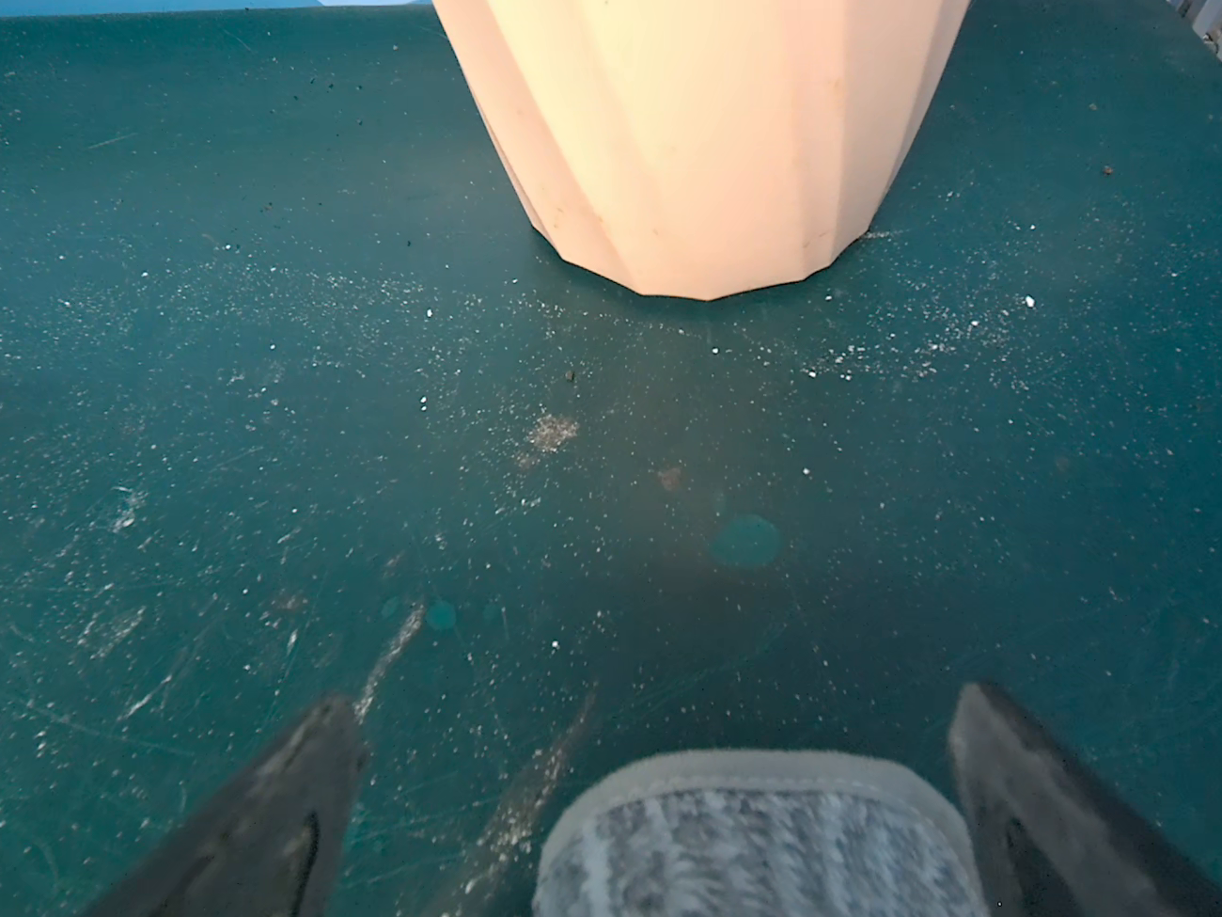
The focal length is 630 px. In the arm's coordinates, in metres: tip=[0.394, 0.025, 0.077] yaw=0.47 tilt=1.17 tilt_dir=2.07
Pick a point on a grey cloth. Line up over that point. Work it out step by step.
Grey cloth: at (758, 867)
Where the gripper would land: (670, 784)
Gap right in the image ~ 0.016 m
Gap up in the image ~ -0.011 m
Image right, in the arm's axes = (cos(yaw), sin(yaw)) = (cos(0.47), sin(0.47)) = (0.892, 0.453)
Image up, in the arm's axes = (-sin(yaw), cos(yaw)) = (-0.453, 0.892)
Move = gap right * image right + gap up * image up = 0.016 * (0.892, 0.453) + (-0.011) * (-0.453, 0.892) = (0.019, -0.003) m
Goal = tip + move = (0.394, 0.025) + (0.019, -0.003) = (0.413, 0.022) m
Distance to move = sqrt(0.019**2 + (-0.003)**2) = 0.019 m
Lined up already (within 0.02 m)? 0.019 < 0.02, so yes
